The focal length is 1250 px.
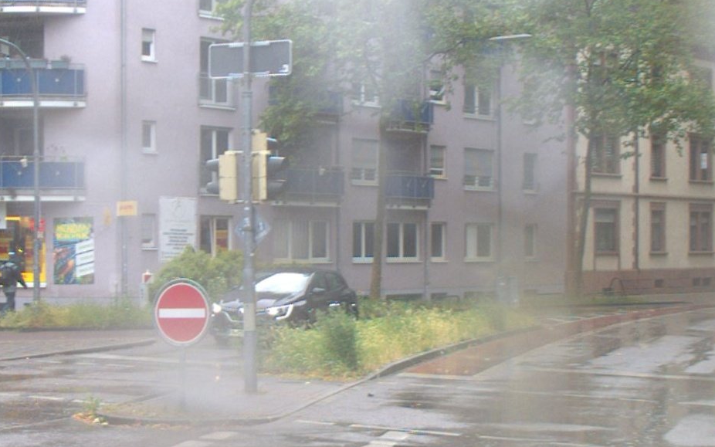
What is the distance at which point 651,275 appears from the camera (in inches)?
2328

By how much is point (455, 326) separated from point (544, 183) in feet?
98.3

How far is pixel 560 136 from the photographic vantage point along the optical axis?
4706 centimetres

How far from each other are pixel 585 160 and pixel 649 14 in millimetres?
6298

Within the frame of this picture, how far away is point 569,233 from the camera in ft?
180

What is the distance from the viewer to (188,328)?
12.8 m

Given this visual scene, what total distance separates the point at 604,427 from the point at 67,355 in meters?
5.50

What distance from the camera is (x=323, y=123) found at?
3745 centimetres

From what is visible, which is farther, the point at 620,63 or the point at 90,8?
the point at 620,63

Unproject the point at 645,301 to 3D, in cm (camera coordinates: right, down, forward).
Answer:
(1156, 301, 5124)

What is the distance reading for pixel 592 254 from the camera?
55.7 m

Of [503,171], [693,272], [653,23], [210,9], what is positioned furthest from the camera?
[693,272]

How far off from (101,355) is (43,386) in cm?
66

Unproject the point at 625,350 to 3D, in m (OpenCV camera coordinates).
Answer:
(4.81, 2.19, 22.84)

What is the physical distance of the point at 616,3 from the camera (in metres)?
45.2

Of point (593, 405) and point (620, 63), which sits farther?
point (620, 63)

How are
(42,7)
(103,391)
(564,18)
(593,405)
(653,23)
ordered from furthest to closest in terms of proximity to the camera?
(564,18) > (653,23) > (42,7) > (593,405) > (103,391)

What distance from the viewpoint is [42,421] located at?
12.5m

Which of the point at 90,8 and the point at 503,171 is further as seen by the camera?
the point at 503,171

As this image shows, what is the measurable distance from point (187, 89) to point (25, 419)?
2822cm

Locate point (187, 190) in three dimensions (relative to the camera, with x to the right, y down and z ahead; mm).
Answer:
(-5452, -1023, 39655)

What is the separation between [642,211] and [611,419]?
47009 mm

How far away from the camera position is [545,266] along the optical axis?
53370 millimetres
